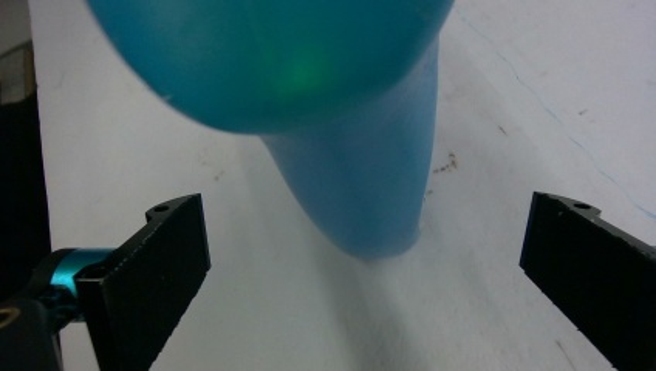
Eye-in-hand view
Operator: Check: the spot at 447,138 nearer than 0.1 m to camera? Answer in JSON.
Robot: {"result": false}
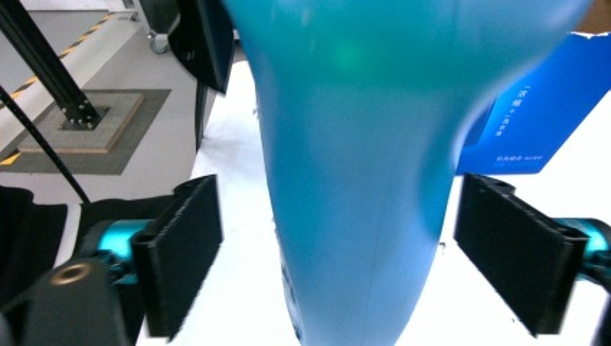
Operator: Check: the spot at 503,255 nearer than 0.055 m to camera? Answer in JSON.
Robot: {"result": false}
